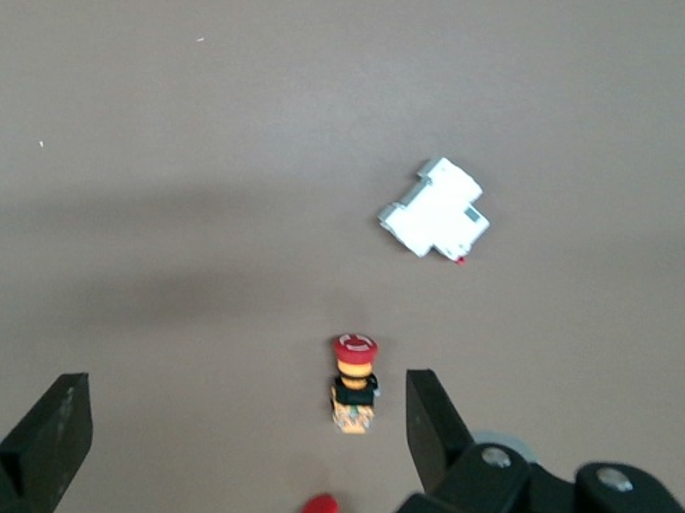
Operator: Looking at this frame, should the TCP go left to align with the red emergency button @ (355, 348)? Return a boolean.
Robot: false
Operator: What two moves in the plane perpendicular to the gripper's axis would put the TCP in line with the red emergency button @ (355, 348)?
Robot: Go 7.5 cm right and 11.2 cm down.
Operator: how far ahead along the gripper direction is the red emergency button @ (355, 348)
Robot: Around 27.8 cm forward.
